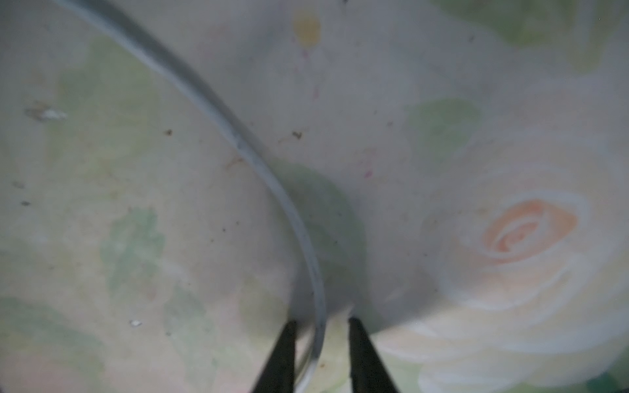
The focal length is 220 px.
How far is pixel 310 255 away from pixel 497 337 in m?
0.09

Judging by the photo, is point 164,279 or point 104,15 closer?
point 104,15

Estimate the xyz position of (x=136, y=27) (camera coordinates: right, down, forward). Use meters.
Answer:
(-0.050, -0.046, 0.061)

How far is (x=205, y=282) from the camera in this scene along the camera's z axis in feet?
0.29

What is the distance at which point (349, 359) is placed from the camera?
0.329 feet

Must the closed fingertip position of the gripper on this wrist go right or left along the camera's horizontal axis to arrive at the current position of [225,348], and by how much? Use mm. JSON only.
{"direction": "left", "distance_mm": 43}

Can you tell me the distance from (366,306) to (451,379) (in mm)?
61

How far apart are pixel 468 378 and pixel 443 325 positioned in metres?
0.04

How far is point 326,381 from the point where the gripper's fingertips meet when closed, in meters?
0.03

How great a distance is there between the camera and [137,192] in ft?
0.26

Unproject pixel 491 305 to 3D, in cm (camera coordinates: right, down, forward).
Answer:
(7.1, 3.8, 9.0)

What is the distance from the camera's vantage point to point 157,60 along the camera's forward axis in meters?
0.06

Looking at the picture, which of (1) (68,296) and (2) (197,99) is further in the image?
(1) (68,296)

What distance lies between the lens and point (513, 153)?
0.230 feet

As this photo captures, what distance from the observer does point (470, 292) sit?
0.09 meters

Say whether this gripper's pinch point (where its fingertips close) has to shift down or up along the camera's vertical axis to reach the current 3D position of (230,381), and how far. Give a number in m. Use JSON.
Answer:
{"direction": "down", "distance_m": 0.031}

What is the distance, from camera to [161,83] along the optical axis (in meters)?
0.07

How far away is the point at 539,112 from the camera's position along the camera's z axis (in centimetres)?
6.6

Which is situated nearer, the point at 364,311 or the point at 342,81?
the point at 342,81

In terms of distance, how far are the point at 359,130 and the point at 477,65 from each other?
0.04 metres

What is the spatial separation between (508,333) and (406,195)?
78 mm

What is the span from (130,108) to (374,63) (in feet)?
0.25

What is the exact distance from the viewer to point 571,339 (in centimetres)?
9.5

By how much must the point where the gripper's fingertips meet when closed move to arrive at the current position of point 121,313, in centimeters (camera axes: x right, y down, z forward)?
(-8.7, -0.6, 0.1)

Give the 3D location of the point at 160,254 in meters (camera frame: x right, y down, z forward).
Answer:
(-0.061, 0.018, 0.086)
